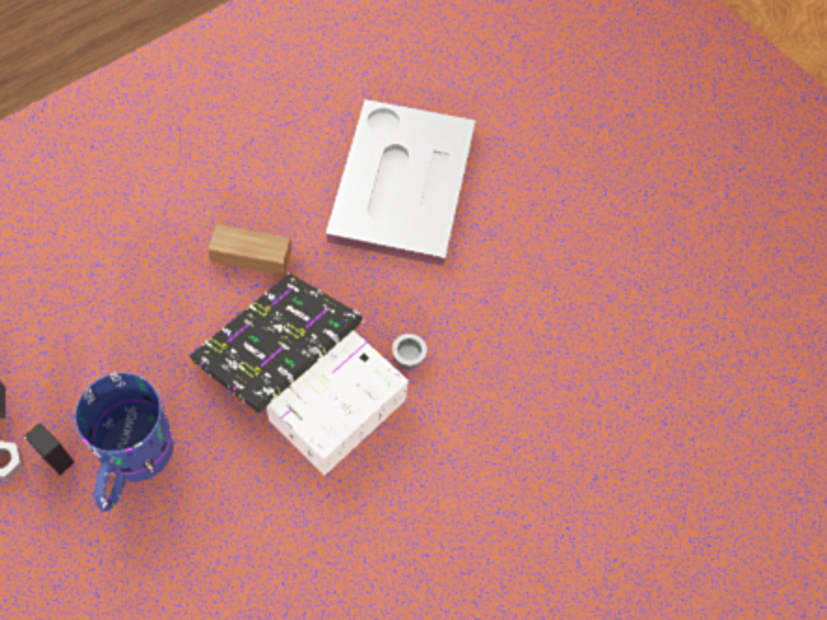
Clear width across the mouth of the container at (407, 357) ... 2.5 centimetres
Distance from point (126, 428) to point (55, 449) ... 8.0 centimetres
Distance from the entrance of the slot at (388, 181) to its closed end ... 1.1 centimetres
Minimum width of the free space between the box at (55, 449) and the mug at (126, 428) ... 2.3 centimetres
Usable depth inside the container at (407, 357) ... 1.4 centimetres
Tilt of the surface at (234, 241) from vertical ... 90°
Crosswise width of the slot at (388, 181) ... 2.9 centimetres
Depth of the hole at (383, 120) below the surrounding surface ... 0.9 centimetres
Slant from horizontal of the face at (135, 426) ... 0°
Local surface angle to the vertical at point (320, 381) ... 90°
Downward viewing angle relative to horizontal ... 62°
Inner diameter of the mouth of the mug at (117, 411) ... 7.3 centimetres
